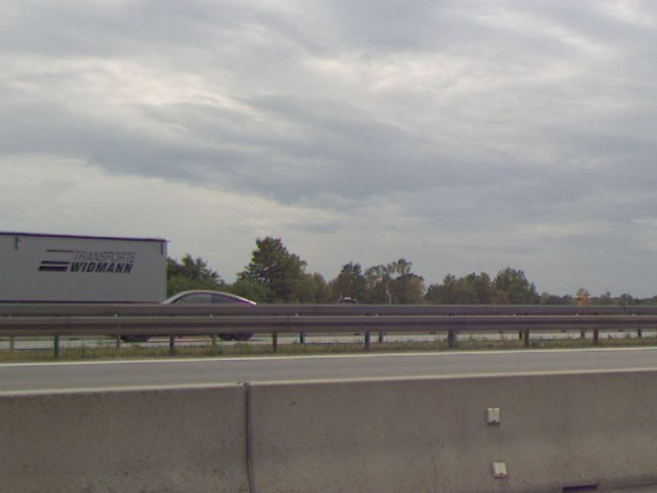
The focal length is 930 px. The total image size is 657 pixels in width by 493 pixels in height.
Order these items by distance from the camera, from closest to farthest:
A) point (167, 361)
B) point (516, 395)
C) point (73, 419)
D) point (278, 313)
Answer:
point (73, 419) < point (516, 395) < point (167, 361) < point (278, 313)

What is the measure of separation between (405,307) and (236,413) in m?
17.6

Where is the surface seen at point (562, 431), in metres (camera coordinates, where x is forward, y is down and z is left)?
(6.51, 1.28, -1.69)

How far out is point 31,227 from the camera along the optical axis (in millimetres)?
34698

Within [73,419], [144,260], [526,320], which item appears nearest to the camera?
[73,419]

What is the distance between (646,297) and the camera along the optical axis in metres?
25.3

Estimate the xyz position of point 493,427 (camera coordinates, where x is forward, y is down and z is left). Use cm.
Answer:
(642, 123, -117)

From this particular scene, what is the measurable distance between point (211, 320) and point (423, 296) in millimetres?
6392

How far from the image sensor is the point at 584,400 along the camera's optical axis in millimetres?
6681

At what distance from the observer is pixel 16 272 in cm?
3439

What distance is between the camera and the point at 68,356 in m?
16.1

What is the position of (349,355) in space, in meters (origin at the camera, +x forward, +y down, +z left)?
(16.42, 1.85, -0.40)

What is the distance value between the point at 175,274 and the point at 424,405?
1225 inches

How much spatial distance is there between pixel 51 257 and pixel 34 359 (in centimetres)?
2013

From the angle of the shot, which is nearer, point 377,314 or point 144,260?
point 377,314

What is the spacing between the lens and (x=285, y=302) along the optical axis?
18.9 meters

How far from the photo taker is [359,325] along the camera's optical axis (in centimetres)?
1951

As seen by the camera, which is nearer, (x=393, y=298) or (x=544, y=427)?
(x=544, y=427)

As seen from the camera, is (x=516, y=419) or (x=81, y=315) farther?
(x=81, y=315)

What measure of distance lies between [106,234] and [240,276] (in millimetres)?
40385

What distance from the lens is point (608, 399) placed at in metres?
6.77

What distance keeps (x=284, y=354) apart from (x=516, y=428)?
1034 centimetres

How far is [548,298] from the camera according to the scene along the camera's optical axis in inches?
946
